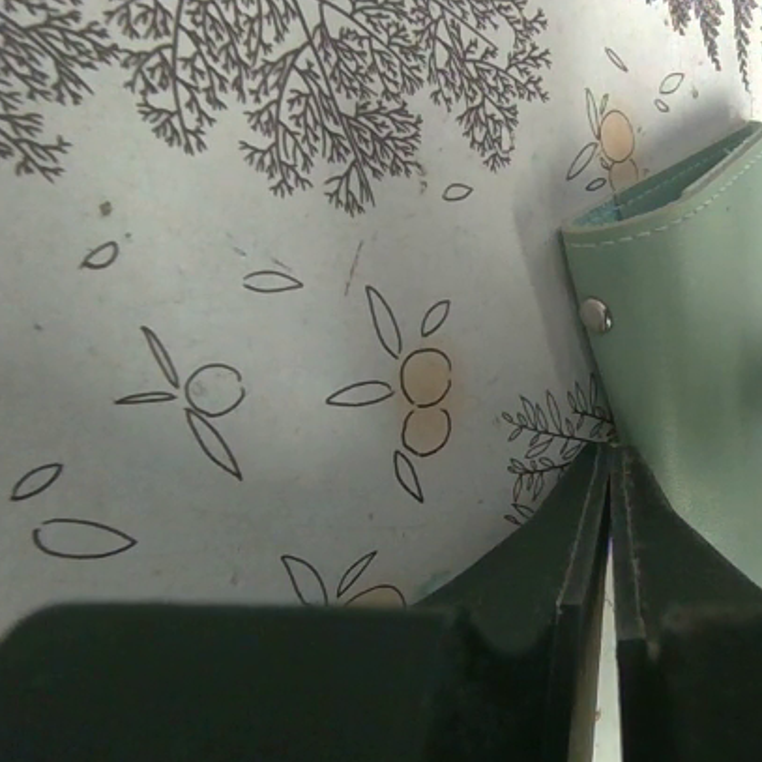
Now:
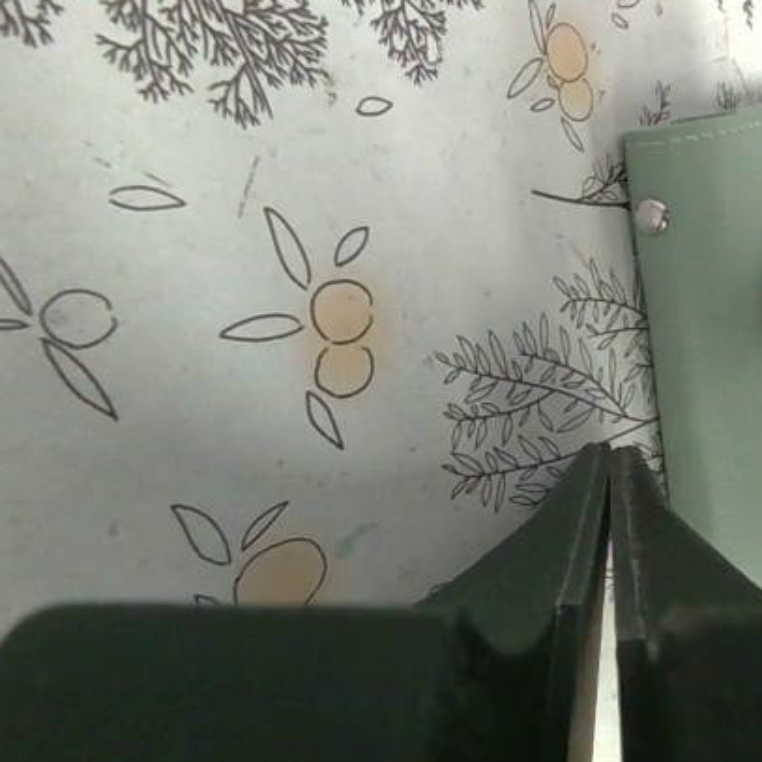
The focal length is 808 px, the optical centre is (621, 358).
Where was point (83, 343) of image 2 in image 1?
[217, 411]
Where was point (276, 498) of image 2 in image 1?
[366, 549]
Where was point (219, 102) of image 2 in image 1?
[333, 194]
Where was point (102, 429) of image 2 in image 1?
[229, 488]
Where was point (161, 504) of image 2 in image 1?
[274, 555]
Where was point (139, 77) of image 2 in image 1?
[271, 176]
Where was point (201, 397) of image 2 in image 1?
[309, 458]
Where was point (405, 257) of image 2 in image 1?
[479, 326]
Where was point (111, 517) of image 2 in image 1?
[233, 568]
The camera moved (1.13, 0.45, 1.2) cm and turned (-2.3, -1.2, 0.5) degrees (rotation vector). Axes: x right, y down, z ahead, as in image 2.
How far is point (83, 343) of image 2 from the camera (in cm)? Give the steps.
In image 1: (217, 411)
Lens distortion: too large to triangulate
Estimated depth ≈ 8.6 cm
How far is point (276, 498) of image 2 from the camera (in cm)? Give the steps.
In image 1: (366, 549)
Lens distortion: small
Without the rotation = (366, 549) rotated by (2.3, 1.2, -0.5) degrees = (388, 516)
Shift in x = 388 − 276 = 112 px
Pixels from centre = 388 − 621 = -233 px
Depth = (focal length × move right − pixels from centre × move ahead) / shift = (808 × 1.13 − (-233) × 1.2) / 112 = (913.04 − (-279.6)) / 112 = 1192.64 / 112 = 10.6 cm
